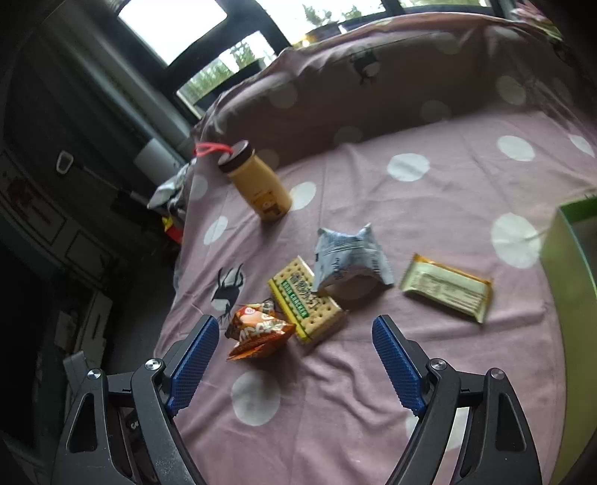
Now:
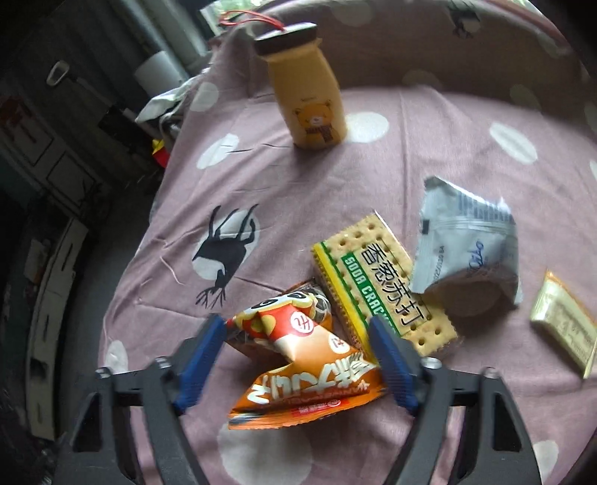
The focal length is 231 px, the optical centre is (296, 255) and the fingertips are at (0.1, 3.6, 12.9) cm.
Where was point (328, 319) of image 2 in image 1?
[272, 312]
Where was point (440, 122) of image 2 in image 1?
[349, 175]
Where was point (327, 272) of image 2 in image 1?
[274, 292]
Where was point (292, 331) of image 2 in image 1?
[244, 314]
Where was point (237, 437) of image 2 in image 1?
[241, 390]
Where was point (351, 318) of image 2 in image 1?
[286, 311]
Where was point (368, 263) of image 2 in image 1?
[293, 282]
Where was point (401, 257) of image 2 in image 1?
[309, 276]
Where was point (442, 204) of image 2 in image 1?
[323, 243]
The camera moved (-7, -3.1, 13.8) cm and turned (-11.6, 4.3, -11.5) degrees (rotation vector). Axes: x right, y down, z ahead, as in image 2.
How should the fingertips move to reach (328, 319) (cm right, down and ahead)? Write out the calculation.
In image 1: (272, 312)
Lens distortion: small
With the camera's turn undone = (272, 312) rotated by (11.6, -4.3, 11.5) degrees = (249, 257)
Shift in x = 249 - 328 = -79 px
Pixels from centre = 249 - 296 = -47 px
Depth = (focal length * move right - pixels from centre * move ahead) / shift = (231 * (-7) - (-47) * 13.8) / (-79) = (-1617 - (-648.6)) / (-79) = -968.4 / (-79) = 12.3 cm
Right of the camera ~ 1.8 cm
Down from the camera ~ 3.6 cm
From the fingertips = (right, down, depth) - fingertips = (1.8, 3.6, 12.3) - (0.1, 3.6, 12.9) = (1.7, 0.0, -0.6) cm
Would closing now pinch that exact spot? yes
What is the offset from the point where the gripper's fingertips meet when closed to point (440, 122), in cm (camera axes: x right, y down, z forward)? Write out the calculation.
In image 1: (349, 175)
Lens distortion: too large to triangulate
Depth by eye ~ 18.8 cm
Right of the camera ~ 16.1 cm
Down from the camera ~ -14.9 cm
From the fingertips = (right, down, depth) - fingertips = (16.1, -14.9, 18.8) - (0.1, 3.6, 12.9) = (16.0, -18.5, 5.9) cm
Would closing now pinch that exact spot? no
